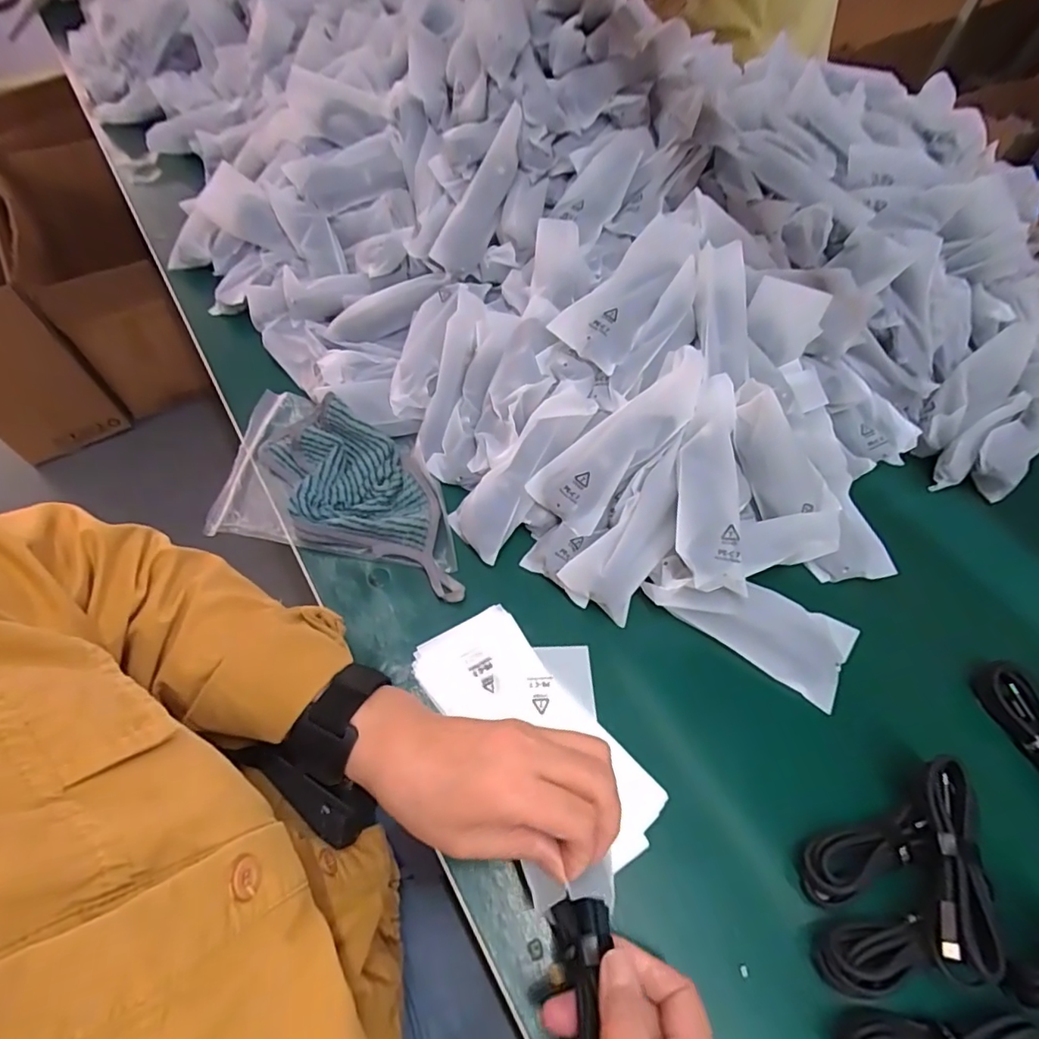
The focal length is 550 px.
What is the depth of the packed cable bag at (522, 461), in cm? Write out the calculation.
Endpoints: (585, 394), (467, 543)
Real size ≈ 14.9 cm
Size in pixels = √((585 - 467)² + (543 - 394)²) = 190 px
Depth = focal length · real size / size in pixels = 550 · 14.9 / 190 = 43.1 cm
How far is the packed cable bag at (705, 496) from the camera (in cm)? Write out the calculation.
Endpoints: (705, 382), (713, 590)
Real size ≈ 14.6 cm
Size in pixels = √((713 - 705)² + (590 - 382)²) = 208 px
Depth = focal length · real size / size in pixels = 550 · 14.6 / 208 = 38.6 cm
